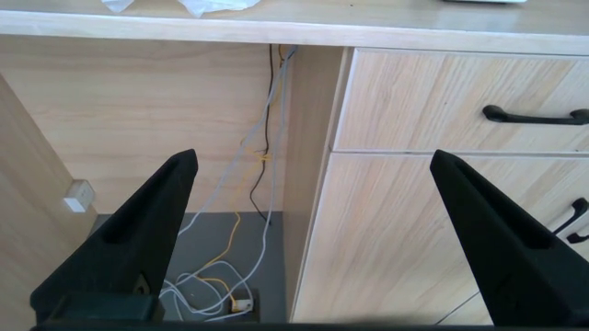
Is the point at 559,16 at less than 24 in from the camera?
Yes
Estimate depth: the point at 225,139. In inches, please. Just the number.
36.6
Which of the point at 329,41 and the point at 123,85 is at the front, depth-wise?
point at 329,41
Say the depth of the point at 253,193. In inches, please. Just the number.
44.3
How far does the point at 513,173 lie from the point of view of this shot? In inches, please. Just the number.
18.1
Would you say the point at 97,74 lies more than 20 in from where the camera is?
Yes
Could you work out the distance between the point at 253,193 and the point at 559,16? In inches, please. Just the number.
37.3
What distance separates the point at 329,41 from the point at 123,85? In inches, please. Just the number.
27.5
